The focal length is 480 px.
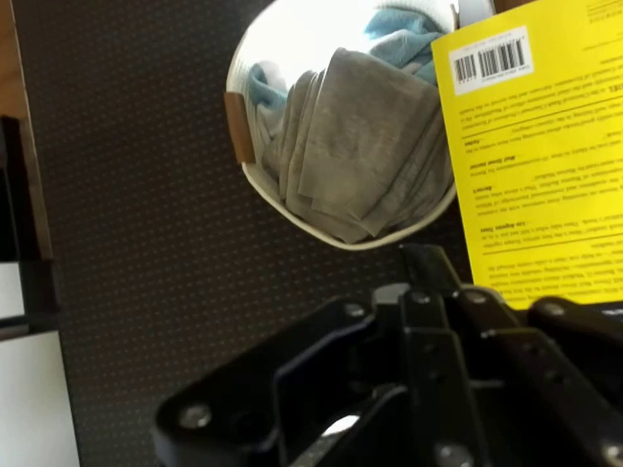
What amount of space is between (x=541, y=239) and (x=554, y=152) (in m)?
0.049

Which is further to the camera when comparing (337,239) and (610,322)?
(337,239)

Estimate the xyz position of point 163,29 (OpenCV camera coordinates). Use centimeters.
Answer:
(-37.1, -51.5, 122.5)

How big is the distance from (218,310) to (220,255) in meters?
0.131

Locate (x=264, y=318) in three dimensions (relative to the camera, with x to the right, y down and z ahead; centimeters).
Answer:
(-10.7, 19.5, 110.5)

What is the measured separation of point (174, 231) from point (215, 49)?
456mm

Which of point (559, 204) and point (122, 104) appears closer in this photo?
point (559, 204)

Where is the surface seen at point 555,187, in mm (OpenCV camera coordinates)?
(138, -26, 262)

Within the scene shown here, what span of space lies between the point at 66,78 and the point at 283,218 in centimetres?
74.8

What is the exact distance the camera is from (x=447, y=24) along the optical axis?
0.723 metres

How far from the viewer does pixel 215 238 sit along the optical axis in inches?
45.43

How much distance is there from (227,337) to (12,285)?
549 millimetres

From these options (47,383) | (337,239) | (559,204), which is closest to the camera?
(559,204)

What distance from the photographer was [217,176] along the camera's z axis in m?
1.158

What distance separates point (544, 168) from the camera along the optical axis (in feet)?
0.868

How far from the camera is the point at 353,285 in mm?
1036

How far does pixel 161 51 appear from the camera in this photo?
4.019 feet

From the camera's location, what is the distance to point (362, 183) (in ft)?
2.304

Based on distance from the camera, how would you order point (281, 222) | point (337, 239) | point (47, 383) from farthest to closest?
point (47, 383) → point (281, 222) → point (337, 239)

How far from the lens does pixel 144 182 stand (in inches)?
48.44

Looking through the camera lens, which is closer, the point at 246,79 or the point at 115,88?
the point at 246,79

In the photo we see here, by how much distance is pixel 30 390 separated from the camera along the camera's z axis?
1.203 meters

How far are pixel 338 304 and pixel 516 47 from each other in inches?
8.88
